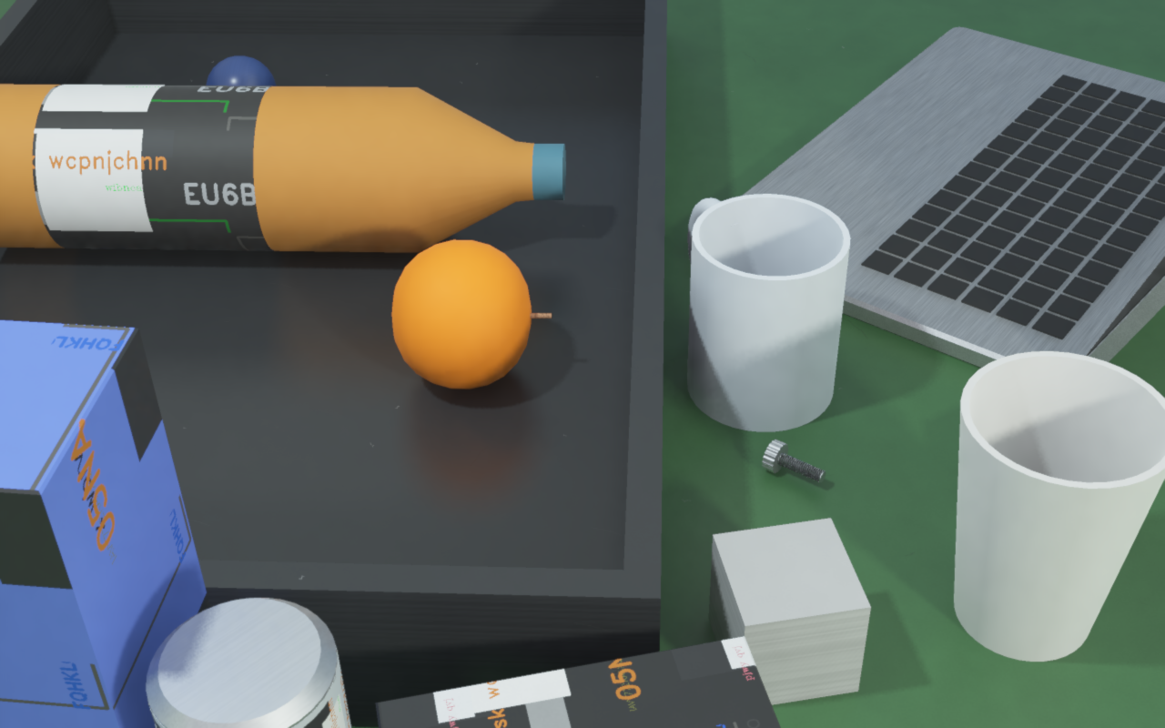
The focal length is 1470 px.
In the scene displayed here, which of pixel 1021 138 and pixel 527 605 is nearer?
pixel 527 605

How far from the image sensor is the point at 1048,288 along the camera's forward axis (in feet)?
2.466

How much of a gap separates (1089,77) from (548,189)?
1.266ft

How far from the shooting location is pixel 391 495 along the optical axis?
652 millimetres

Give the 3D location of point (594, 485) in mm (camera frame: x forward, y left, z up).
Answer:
(654, -5, -54)

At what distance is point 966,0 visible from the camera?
1053mm

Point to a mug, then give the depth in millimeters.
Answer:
(764,320), 646 millimeters

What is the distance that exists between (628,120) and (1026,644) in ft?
1.504

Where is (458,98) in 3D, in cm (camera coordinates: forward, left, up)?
(94.3, 8.0, 17.1)

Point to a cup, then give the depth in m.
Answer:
(1040,524), 0.520 m

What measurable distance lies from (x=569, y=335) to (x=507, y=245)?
0.296 feet

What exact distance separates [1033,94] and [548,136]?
30.4 centimetres

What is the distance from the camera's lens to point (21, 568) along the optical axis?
1.269 feet

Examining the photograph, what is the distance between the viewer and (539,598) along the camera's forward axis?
1.663 feet

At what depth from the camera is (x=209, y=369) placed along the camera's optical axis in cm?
72.6

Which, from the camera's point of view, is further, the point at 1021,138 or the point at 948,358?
the point at 1021,138

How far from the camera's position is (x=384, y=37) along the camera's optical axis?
1015 mm

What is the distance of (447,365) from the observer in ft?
2.207

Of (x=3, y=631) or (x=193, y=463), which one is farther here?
(x=193, y=463)
